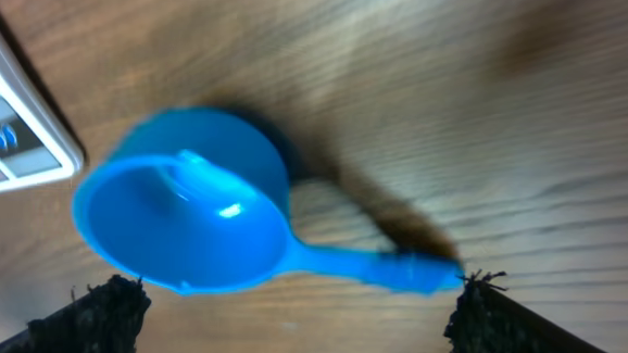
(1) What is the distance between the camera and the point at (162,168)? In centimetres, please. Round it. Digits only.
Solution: 18
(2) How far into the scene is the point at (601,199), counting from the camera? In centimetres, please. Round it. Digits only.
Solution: 14
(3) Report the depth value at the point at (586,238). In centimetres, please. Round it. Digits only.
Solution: 15
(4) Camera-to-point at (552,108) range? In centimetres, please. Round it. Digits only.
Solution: 13
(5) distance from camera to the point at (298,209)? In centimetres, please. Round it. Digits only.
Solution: 19
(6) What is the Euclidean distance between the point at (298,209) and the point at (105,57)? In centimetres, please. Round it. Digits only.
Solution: 13
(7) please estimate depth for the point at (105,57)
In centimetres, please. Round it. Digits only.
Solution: 19
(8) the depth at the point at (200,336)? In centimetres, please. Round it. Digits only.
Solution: 30
